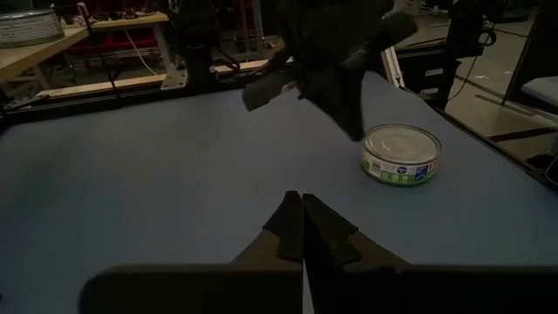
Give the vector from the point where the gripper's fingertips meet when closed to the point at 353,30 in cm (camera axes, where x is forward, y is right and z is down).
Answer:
(12.5, 5.0, -12.7)

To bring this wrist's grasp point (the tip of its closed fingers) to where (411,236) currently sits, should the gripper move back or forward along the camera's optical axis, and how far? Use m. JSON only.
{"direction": "forward", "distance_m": 0.145}

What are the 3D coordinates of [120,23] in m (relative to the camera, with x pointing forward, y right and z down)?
(2.216, -1.270, -1.073)

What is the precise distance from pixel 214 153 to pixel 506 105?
2732 mm

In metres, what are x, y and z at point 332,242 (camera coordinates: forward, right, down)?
(0.069, 0.013, 0.020)

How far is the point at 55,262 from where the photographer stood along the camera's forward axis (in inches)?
10.26

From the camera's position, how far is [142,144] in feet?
1.403

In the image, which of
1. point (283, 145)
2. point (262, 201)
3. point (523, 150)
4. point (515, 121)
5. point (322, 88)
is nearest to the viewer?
point (322, 88)

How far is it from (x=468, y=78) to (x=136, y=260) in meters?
3.365

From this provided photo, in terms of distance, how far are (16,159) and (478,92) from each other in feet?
10.131

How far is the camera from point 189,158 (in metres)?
0.388

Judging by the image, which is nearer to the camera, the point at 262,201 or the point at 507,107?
the point at 262,201

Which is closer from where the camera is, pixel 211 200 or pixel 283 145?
pixel 211 200

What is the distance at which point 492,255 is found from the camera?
0.232 metres

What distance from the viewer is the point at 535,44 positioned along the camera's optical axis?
79.05 inches

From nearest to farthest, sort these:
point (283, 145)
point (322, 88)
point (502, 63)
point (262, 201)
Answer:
point (322, 88)
point (262, 201)
point (283, 145)
point (502, 63)

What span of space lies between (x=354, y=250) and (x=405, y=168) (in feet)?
0.834

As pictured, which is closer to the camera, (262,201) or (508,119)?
(262,201)

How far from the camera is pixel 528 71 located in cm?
210.1

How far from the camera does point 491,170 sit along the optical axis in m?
0.317

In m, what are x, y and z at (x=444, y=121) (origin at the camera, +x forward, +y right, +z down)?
(0.411, 0.239, -0.055)

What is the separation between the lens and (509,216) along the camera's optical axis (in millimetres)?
263

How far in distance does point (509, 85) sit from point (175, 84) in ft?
9.026

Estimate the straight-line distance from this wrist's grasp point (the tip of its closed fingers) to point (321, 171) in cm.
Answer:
23.6

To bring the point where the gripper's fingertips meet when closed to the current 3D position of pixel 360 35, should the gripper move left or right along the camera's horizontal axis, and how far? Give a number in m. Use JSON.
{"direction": "right", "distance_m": 0.058}

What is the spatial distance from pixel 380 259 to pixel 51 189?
0.428 meters

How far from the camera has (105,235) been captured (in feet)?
0.928
